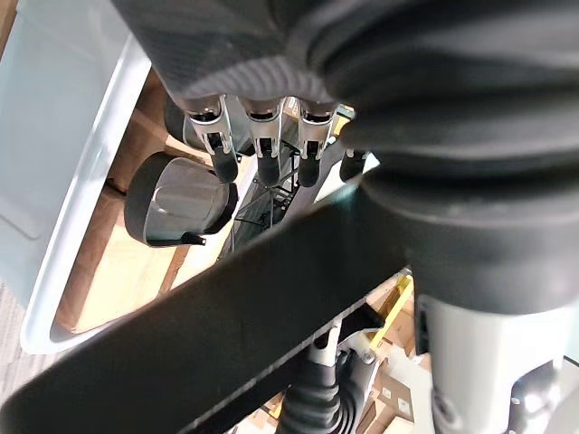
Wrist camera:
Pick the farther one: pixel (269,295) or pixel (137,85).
Pixel (137,85) is deeper.
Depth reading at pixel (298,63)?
It's about 2.5 in away.
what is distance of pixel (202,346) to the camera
It's about 3.2 in away.
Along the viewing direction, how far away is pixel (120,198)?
I'd say 14.0 in.
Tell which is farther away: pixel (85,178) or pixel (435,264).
I think pixel (85,178).
